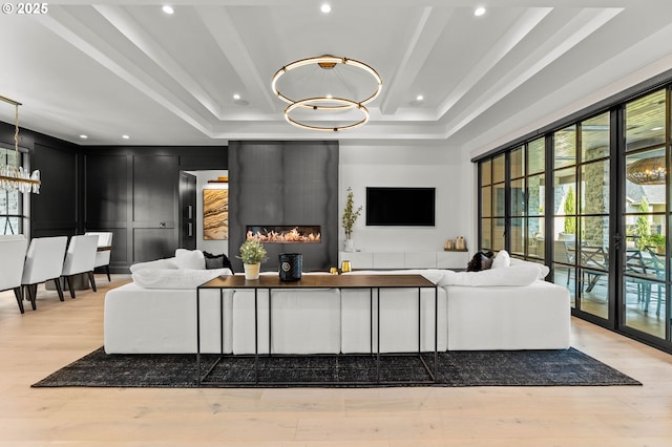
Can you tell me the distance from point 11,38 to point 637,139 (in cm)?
570

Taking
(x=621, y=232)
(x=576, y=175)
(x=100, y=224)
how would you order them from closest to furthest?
(x=621, y=232) → (x=576, y=175) → (x=100, y=224)

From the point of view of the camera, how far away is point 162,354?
3.01 meters

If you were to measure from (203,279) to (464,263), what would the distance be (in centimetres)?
536

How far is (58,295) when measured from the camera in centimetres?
523

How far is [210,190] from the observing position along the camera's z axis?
340 inches

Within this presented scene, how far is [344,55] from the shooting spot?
162 inches

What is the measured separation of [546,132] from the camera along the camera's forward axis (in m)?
4.59

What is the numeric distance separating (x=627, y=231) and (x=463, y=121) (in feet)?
9.52

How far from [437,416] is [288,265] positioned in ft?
4.58

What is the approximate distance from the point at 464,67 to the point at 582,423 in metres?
3.87

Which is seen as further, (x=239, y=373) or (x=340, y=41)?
(x=340, y=41)

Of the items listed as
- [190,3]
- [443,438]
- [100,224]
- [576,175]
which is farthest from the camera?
[100,224]

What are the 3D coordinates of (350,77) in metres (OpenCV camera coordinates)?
(0.19, -1.95, 4.74)

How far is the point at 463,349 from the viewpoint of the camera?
3033mm

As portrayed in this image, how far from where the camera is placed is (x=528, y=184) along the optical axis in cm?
516

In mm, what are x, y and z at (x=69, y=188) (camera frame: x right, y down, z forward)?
(-5289, -699, 7094)

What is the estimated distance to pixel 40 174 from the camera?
6328 mm

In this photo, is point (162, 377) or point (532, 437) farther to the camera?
point (162, 377)

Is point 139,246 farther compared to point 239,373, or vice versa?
point 139,246

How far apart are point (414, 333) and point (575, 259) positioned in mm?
2596

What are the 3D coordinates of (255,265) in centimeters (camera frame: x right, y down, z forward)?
(-62, 33, 276)

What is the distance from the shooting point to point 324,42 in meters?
3.79
